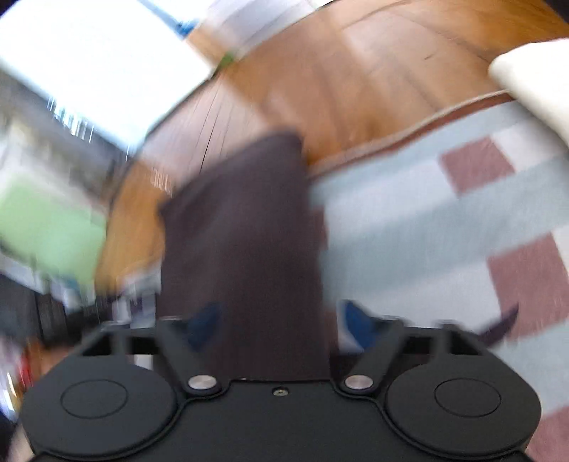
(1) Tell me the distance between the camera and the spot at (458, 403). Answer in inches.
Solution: 1.6 inches
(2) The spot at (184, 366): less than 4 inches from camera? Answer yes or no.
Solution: Yes
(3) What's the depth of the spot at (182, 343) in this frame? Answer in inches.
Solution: 2.9 inches
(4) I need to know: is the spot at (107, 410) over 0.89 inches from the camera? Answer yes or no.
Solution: Yes
